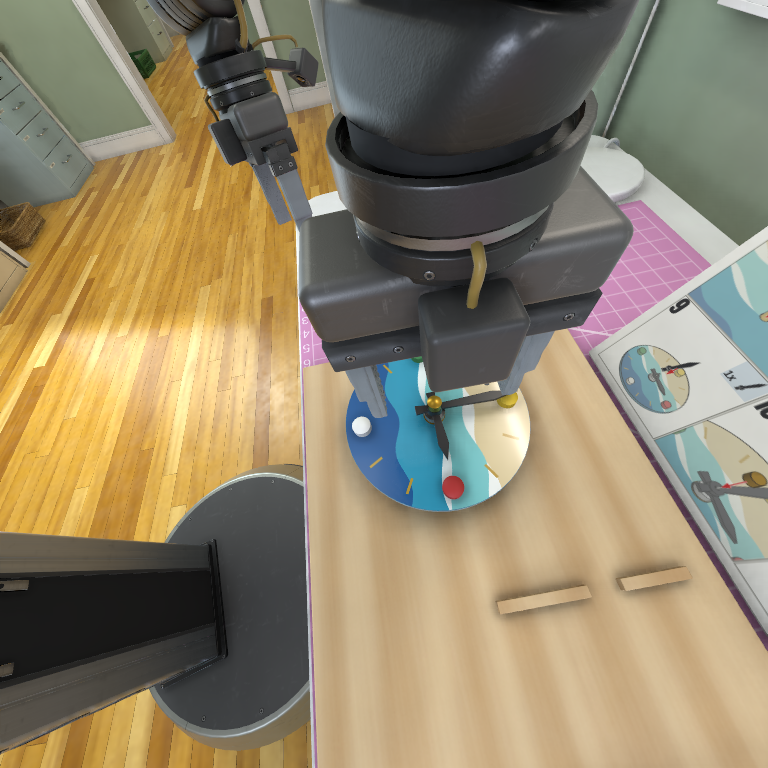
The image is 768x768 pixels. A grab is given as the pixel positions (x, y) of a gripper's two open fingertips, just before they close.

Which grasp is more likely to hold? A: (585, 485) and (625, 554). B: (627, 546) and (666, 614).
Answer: B

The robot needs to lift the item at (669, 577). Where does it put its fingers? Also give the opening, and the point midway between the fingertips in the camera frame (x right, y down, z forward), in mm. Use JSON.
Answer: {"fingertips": [[629, 539], [672, 621]], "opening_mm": 55, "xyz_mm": [205, 149, 238]}

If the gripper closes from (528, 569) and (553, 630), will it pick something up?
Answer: Yes

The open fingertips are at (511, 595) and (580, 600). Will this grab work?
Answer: No

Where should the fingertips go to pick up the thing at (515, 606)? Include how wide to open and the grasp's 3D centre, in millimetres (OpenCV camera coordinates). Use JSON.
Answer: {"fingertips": [[532, 575], [549, 623]], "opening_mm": 31, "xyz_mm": [122, 167, 241]}

